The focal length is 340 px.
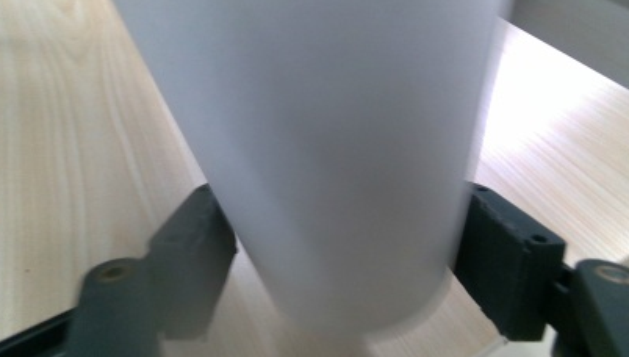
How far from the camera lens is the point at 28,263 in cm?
13.1

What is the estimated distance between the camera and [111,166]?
0.174 metres

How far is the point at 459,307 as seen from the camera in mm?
152

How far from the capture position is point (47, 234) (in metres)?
0.141

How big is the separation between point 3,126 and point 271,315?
172mm

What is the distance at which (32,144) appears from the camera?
171 mm

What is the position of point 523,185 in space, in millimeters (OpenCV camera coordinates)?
(136, 5, 223)

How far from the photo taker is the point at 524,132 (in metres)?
0.272

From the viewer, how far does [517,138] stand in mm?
263

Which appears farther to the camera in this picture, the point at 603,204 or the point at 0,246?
the point at 603,204

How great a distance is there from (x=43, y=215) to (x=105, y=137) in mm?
57

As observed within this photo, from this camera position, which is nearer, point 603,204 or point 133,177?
point 133,177

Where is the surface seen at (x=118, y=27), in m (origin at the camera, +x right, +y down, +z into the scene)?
(-0.159, -0.123, 0.272)

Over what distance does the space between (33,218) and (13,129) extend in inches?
2.55

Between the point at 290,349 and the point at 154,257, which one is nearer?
the point at 154,257

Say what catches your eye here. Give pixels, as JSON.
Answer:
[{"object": "cup", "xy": [330, 151]}]

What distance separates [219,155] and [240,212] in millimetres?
13

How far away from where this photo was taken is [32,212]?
0.477 ft
